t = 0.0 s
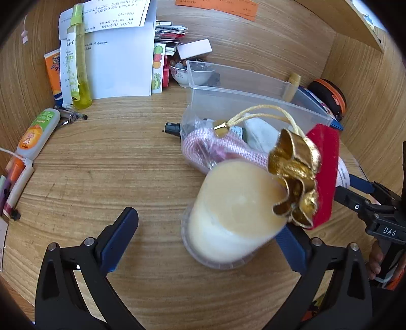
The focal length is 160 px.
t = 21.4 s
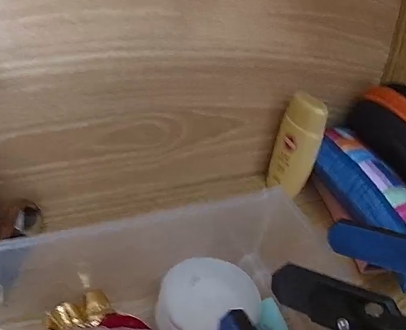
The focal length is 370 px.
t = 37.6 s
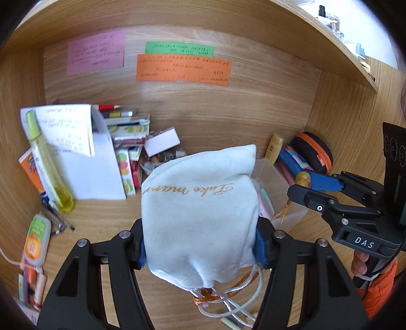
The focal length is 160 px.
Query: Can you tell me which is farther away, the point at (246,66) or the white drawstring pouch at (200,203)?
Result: The point at (246,66)
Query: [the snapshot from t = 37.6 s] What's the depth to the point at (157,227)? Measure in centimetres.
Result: Roughly 7.8 centimetres
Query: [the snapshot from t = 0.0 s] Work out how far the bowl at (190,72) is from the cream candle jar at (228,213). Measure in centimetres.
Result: Roughly 19.3 centimetres
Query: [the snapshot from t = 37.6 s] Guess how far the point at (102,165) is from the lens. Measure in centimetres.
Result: Roughly 23.8 centimetres
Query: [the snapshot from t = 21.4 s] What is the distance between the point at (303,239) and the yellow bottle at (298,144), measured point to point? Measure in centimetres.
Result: Roughly 12.9 centimetres
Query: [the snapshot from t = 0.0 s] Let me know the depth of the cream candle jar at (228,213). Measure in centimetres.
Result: Roughly 7.4 centimetres
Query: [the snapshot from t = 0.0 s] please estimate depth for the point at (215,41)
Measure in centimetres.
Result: Roughly 30.9 centimetres
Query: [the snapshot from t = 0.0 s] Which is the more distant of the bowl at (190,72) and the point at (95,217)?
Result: The bowl at (190,72)
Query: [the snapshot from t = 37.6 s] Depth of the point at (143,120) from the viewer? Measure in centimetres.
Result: Roughly 27.1 centimetres
